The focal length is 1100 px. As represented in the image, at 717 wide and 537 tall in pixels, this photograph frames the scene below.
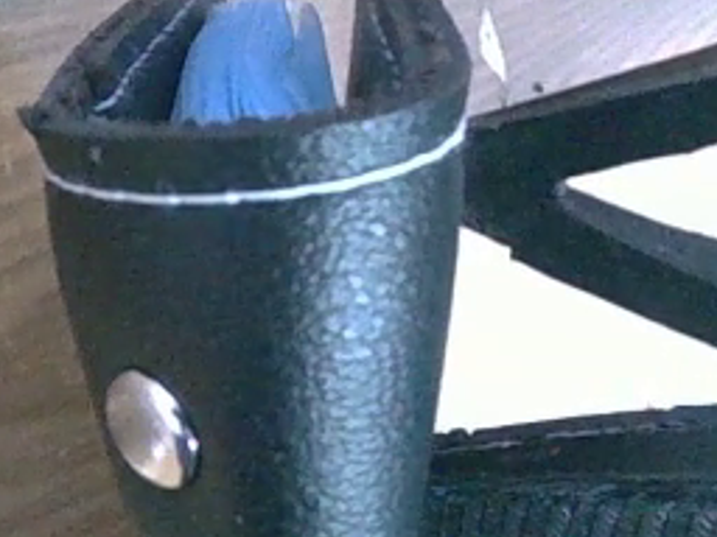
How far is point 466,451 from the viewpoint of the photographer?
9.4 centimetres

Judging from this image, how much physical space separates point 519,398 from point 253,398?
6.59 inches

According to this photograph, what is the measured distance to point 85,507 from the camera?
5.27 inches

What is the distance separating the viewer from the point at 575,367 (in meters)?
0.234

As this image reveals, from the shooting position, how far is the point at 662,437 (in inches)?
3.49

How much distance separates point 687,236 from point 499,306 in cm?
5.4

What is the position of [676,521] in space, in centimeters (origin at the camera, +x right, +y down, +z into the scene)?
(2.5, 2.0, 8.5)

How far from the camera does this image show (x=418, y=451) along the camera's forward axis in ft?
0.201

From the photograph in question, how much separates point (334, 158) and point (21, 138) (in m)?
0.087

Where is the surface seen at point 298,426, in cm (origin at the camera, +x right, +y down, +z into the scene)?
(-0.3, 0.8, 5.5)

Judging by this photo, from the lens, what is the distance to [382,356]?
0.183 ft

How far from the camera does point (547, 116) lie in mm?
142

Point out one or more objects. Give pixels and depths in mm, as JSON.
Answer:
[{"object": "card holder", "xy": [253, 362], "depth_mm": 53}]

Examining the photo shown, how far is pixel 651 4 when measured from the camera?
10.29 inches

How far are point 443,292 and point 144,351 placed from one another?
16mm
